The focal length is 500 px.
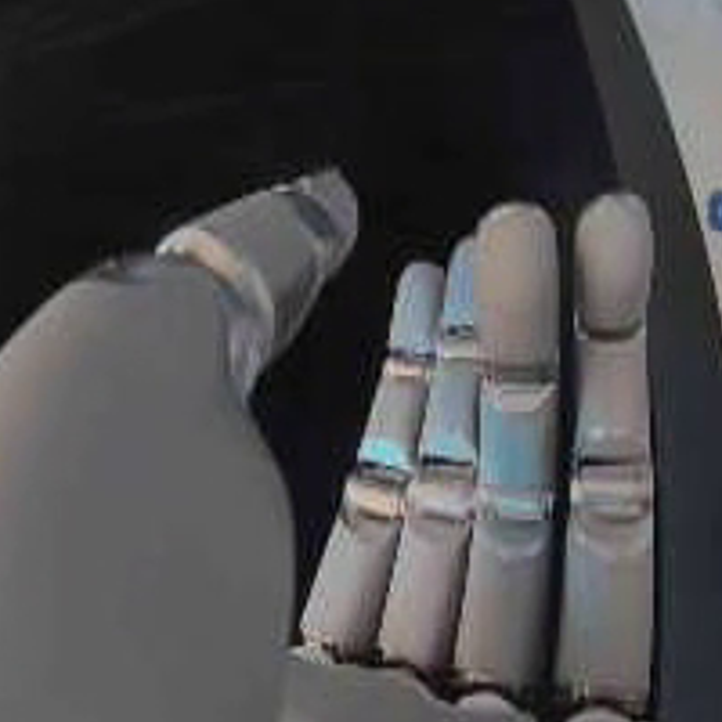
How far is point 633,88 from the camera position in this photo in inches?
14.00

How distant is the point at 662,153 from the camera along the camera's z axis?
1.028ft

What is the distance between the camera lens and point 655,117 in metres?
0.32

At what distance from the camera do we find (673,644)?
26.5 cm
